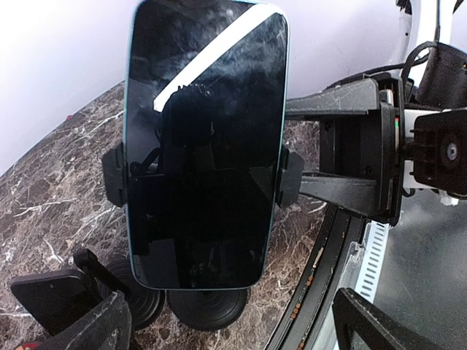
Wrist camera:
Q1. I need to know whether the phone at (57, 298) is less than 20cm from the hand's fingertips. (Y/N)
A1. Y

